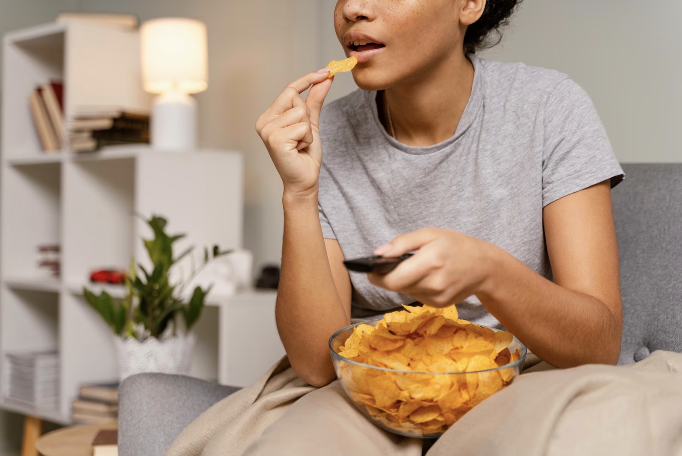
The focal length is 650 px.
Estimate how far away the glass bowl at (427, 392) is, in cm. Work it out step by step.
Endpoints: (329, 348), (523, 366)
Physical size ~ 21.0 cm
Size in the image = sqrt((523 - 329)**2 + (366 - 348)**2) = 195 px
Depth = focal length * physical size / size in the image = 650 * 21.0 / 195 = 70.0 cm
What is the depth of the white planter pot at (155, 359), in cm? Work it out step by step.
Endpoints: (117, 356), (192, 352)
Physical size ~ 20.4 cm
Size in the image = sqrt((192 - 117)**2 + (356 - 352)**2) = 75 px
Depth = focal length * physical size / size in the image = 650 * 20.4 / 75 = 176.8 cm
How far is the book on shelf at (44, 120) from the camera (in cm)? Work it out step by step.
Endpoints: (31, 93), (53, 151)
Physical size ~ 24.7 cm
Size in the image = sqrt((53 - 31)**2 + (151 - 93)**2) = 62 px
Depth = focal length * physical size / size in the image = 650 * 24.7 / 62 = 259.0 cm
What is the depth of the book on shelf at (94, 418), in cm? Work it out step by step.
Endpoints: (72, 417), (116, 420)
Physical size ~ 14.9 cm
Size in the image = sqrt((116 - 72)**2 + (420 - 417)**2) = 44 px
Depth = focal length * physical size / size in the image = 650 * 14.9 / 44 = 220.1 cm
